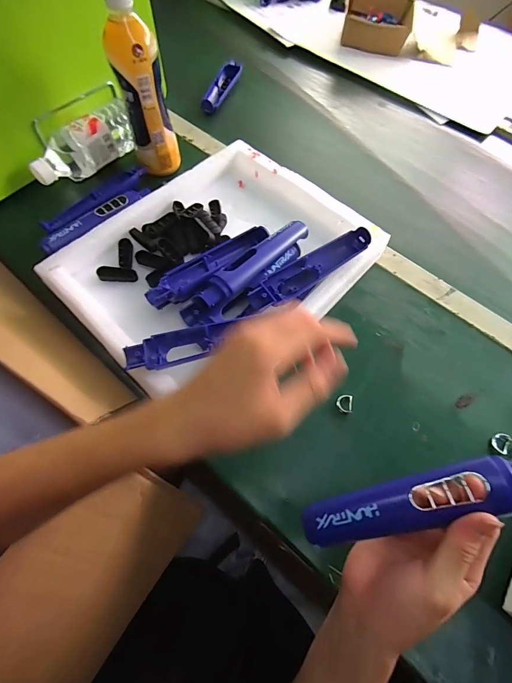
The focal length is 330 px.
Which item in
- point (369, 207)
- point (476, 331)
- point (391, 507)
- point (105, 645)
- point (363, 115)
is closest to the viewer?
point (391, 507)

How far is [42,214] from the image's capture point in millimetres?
516

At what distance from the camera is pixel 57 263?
401mm

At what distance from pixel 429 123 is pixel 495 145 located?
5.19 inches

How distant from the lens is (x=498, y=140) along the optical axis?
2.045 ft

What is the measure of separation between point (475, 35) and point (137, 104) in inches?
34.33

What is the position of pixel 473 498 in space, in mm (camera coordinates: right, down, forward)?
(148, 106, 224)

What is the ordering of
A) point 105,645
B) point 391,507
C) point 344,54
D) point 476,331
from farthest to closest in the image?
point 344,54 → point 476,331 → point 105,645 → point 391,507

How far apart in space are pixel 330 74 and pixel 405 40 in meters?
0.186

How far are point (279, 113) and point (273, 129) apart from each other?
3.7 cm

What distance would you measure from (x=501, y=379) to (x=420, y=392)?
100 mm

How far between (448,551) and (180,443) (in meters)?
0.190

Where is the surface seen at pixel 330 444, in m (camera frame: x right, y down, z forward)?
(0.084, 0.115, 0.372)

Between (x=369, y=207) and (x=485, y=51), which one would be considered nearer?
(x=369, y=207)

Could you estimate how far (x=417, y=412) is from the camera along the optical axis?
0.378 m

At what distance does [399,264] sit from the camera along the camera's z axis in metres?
0.471

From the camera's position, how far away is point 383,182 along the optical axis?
0.561 m

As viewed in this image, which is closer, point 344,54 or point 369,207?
point 369,207

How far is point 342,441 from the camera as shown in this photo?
1.214 ft

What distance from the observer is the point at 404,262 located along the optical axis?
1.553ft

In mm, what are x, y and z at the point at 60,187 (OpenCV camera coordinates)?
(-302, -240, 516)

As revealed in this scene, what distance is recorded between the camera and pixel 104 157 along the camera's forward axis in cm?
51.8
